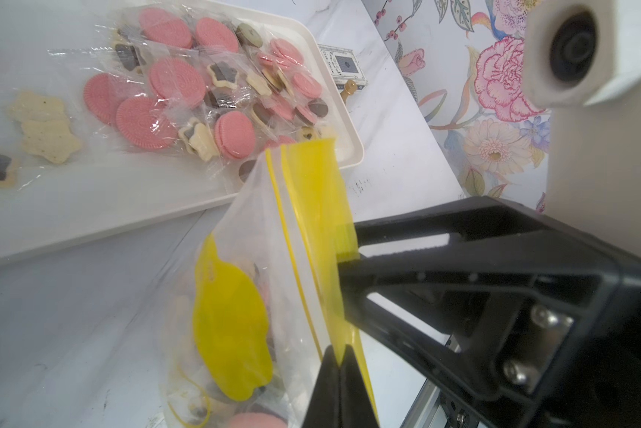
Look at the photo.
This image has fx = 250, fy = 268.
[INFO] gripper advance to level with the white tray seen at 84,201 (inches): 4.4
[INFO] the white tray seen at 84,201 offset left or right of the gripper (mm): 194 to the left
